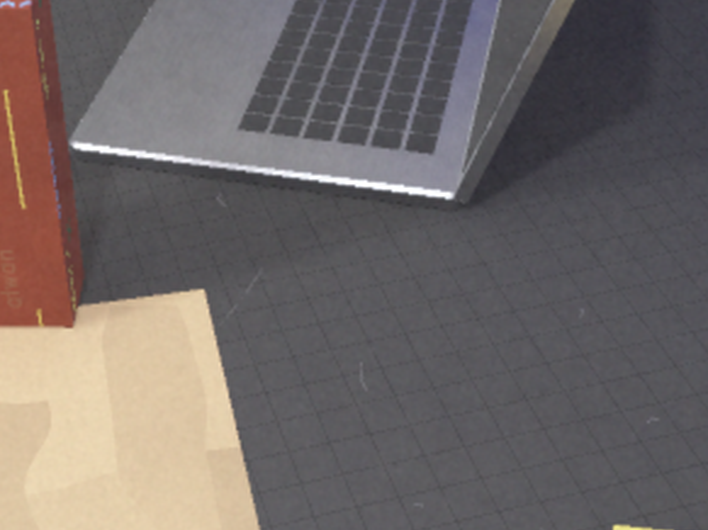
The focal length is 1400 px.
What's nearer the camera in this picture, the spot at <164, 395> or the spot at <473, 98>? The spot at <164, 395>
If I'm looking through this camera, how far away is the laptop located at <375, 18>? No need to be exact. 35 inches
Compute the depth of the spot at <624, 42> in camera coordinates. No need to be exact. 35 inches
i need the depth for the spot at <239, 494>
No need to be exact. 24 inches
